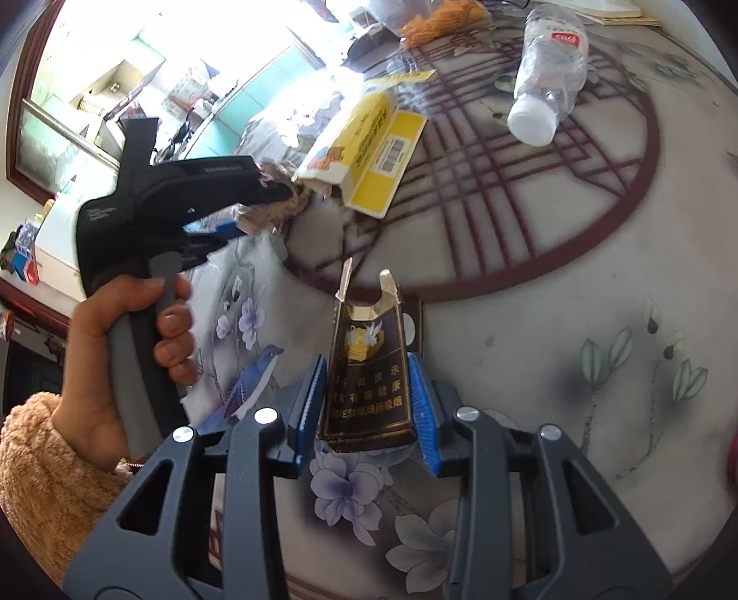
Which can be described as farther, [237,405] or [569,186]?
[237,405]

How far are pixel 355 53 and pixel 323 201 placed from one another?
39.6 cm

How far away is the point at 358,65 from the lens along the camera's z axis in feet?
1.30

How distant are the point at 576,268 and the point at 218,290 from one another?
345 mm

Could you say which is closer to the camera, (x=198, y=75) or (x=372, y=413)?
(x=372, y=413)

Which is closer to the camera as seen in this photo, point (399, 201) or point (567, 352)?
point (567, 352)

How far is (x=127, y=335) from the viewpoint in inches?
4.26

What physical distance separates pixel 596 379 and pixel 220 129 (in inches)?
120.12

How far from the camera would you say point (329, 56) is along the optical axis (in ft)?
2.77

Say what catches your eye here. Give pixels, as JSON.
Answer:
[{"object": "fuzzy tan sleeve", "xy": [42, 471]}]

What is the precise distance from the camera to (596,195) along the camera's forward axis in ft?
0.39

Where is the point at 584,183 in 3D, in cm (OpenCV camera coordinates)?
(12.9, -6.3, 12.4)

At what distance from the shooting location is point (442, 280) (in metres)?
0.16

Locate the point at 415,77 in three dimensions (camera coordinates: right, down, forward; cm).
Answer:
(4.0, -17.6, 18.5)

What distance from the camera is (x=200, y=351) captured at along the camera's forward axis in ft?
0.93

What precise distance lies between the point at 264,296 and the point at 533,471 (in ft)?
0.78

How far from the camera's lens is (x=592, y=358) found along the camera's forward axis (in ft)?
0.32

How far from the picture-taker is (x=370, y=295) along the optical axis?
0.18 metres
